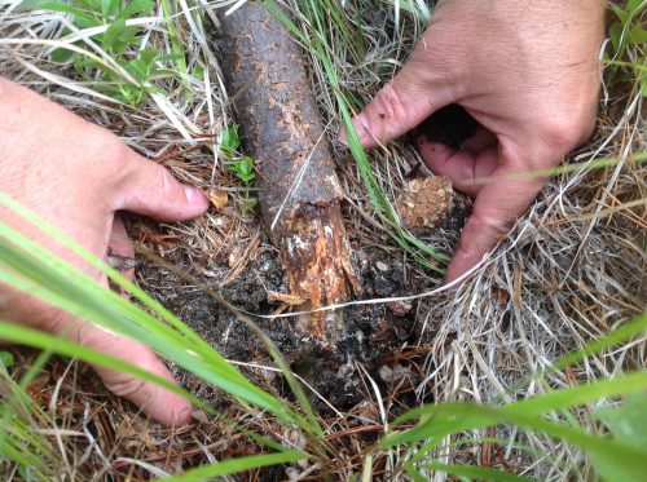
Operator: 0.58 inches wide hole, the soil debris seen at <425, 203> pass or not
1. Yes
2. No
Robot: 2.
